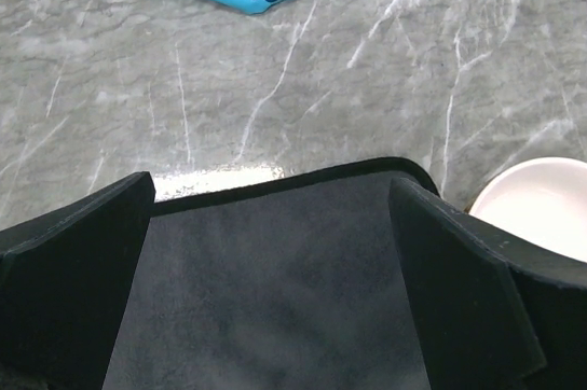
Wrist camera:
| sideways move to the white bowl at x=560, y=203 | right: 18 centimetres |
| forward distance from fingertips along the approach axis to the white bowl | 5 centimetres |
